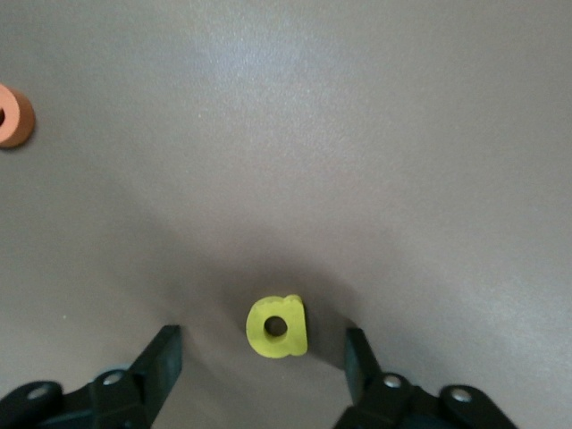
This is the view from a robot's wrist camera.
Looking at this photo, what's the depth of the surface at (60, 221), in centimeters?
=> 15.0
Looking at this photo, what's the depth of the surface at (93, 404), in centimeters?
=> 10.1
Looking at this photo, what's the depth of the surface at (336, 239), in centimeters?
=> 14.7
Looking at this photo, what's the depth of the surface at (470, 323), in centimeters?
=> 14.8
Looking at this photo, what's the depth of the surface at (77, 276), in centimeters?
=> 15.2
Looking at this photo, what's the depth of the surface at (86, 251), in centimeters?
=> 15.1
